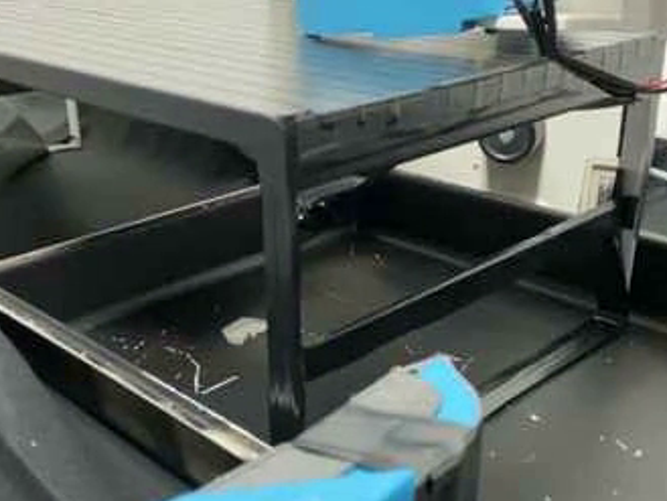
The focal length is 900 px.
The z-distance from the camera to pixel (x=104, y=53) is 0.364 m.
Of pixel (x=5, y=287) and pixel (x=102, y=205), the one sitting further away is pixel (x=102, y=205).
Comparing pixel (x=61, y=309) and pixel (x=242, y=57), the smaller distance from the camera belongs to pixel (x=242, y=57).
Pixel (x=327, y=266) has a depth from the camera of 0.542 m.
Pixel (x=173, y=441) sits 0.332 m from the camera.
Taking depth into account, pixel (x=327, y=266) and pixel (x=104, y=53) are 0.217 m apart.
